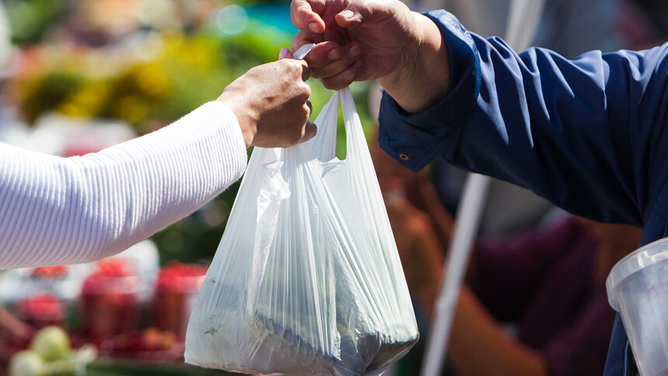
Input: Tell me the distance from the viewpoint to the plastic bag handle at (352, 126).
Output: roughly 32.3in
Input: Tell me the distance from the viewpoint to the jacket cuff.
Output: roughly 32.8in
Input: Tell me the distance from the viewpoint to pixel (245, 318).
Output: roughly 29.7in
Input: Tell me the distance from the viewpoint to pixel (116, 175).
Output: roughly 27.4in
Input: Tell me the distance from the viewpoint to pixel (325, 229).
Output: roughly 30.7in
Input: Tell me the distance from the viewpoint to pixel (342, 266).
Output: roughly 30.5in
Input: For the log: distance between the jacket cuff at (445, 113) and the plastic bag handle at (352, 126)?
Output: roughly 3.0in
